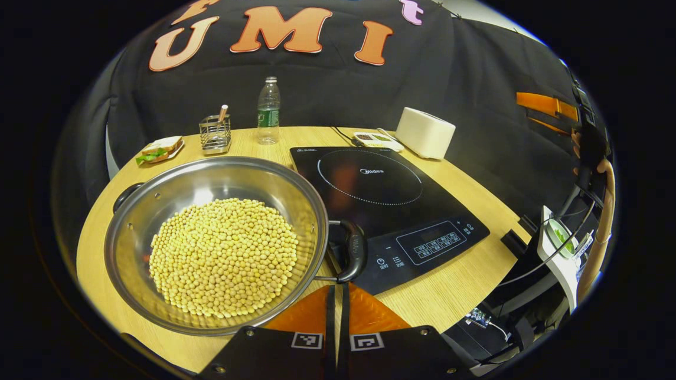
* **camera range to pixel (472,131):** 863 millimetres
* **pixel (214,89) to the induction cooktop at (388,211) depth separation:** 273 millimetres
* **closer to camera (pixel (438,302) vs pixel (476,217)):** Pixel (438,302)
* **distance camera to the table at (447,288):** 203 millimetres
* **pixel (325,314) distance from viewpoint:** 88 millimetres
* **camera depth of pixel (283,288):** 162 millimetres
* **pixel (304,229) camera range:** 212 millimetres
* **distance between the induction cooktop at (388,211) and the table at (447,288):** 161 millimetres
